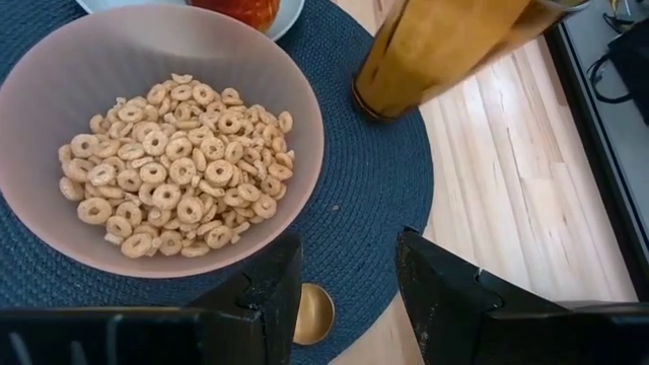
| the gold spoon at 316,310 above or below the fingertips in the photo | below |
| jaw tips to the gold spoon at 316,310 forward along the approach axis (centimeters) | 9 |
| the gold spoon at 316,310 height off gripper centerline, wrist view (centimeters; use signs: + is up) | -11 |
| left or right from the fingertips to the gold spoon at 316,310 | left |
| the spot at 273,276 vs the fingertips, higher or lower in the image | lower |
